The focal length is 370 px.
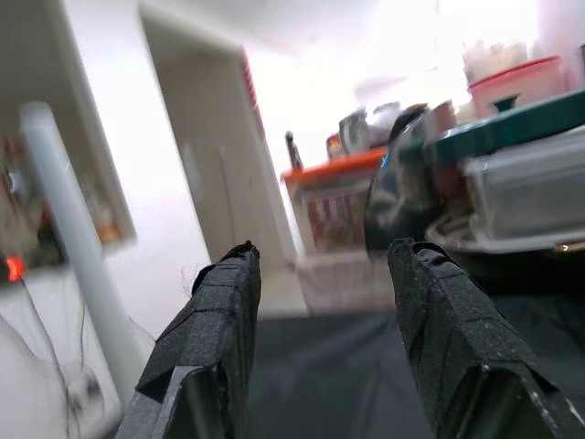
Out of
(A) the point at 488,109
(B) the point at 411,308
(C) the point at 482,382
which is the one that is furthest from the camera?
(A) the point at 488,109

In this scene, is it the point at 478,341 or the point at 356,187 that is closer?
the point at 478,341

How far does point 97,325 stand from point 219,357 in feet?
1.089

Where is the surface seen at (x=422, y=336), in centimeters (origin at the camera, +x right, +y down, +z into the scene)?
(2.8, 2.6, 7.9)

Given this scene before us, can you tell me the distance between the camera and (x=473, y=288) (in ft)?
0.242

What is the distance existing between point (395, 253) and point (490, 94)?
1.133 meters

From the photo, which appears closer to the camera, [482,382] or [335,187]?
[482,382]

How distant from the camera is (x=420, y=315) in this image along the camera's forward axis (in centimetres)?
8.0

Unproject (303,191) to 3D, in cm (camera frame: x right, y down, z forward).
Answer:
(3.6, -7.4, 113.9)

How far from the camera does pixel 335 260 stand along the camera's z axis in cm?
109.3

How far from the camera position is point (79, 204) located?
13.92 inches

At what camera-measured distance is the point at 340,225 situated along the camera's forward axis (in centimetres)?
109.5

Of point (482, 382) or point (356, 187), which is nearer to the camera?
point (482, 382)

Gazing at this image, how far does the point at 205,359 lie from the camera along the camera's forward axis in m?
0.060

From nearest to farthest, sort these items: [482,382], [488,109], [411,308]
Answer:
1. [482,382]
2. [411,308]
3. [488,109]

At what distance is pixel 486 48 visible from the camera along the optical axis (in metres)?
1.214

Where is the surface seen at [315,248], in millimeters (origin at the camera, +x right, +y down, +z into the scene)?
(73, 101, 1150)

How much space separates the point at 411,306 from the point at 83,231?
34.4 cm

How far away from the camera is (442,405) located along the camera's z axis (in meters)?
0.069

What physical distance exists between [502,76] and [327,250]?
2.204 feet

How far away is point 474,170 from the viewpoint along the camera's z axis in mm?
610

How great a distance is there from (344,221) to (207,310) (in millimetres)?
1030

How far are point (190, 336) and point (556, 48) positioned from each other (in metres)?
1.262
